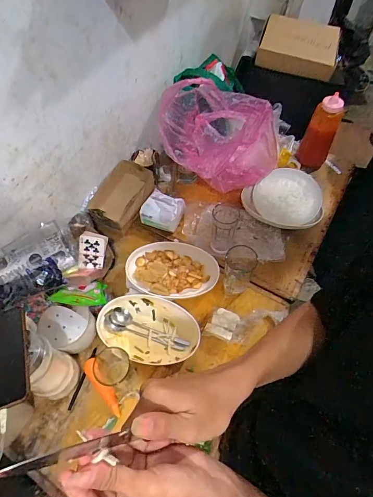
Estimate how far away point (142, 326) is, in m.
0.736
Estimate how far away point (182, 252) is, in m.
0.799
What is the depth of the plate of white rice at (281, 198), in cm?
93.3
